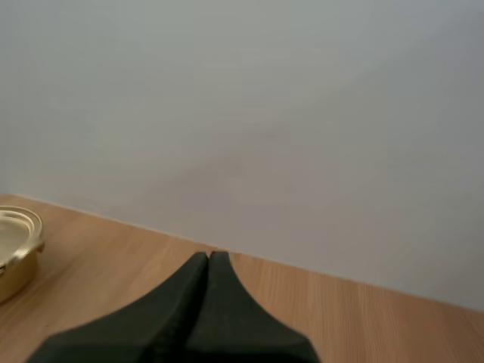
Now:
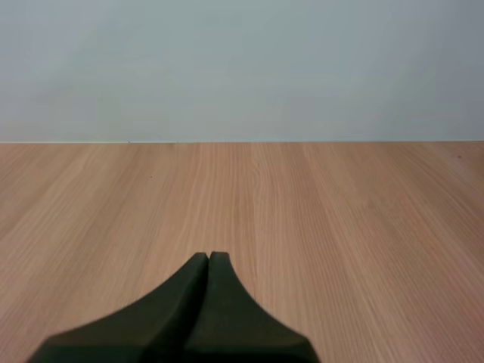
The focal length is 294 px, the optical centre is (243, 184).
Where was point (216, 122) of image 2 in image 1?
[284, 240]
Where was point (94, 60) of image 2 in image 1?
[196, 172]
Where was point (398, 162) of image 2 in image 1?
[458, 333]
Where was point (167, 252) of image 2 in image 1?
out of view
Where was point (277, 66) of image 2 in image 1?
[351, 211]
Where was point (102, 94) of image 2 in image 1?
[193, 196]
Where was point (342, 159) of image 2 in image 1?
[398, 311]
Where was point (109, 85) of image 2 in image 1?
[201, 192]
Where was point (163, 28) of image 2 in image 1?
[258, 163]
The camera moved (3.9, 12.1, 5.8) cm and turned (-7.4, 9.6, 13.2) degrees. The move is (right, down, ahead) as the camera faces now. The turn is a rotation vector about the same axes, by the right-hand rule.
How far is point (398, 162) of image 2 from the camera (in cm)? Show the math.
In image 1: (458, 333)
Lens distortion: small
With the camera's turn undone = (458, 333) rotated by (7.4, -9.6, -13.2) degrees = (403, 237)
Shift in y = 237 − 162 = 75 px
Pixels from centre = 237 − 184 = 53 px
Depth = (focal length × move down − pixels from centre × move ahead) ÷ shift = (294 × 12.1 − 53 × 5.8) ÷ 75 = (3557.4 − 307.4) ÷ 75 = 3250 ÷ 75 = 43.3 cm
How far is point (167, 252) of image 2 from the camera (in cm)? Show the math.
In image 1: out of view, so can't triangulate
Depth by eye ≈ 28.8 cm
